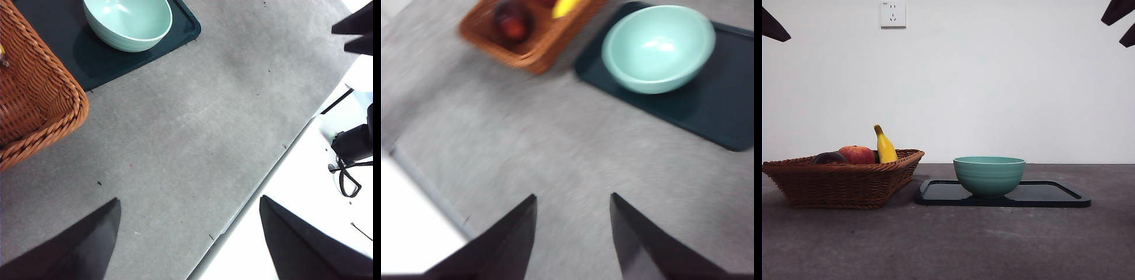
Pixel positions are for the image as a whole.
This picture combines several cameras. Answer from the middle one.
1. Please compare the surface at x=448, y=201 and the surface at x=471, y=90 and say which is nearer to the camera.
The surface at x=448, y=201, by the look of it.
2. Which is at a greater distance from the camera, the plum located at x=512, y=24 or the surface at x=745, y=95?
I think the plum located at x=512, y=24.
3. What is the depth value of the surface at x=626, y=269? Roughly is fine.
That's 0.10m.
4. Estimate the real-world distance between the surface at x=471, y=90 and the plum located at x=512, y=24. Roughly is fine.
Around 0.13m, point to point.
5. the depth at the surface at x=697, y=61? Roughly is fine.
It's roughly 0.31m from the lens.
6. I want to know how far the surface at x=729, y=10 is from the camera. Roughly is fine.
The depth is 0.38m.
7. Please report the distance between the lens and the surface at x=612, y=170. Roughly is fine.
It's about 0.32m away.
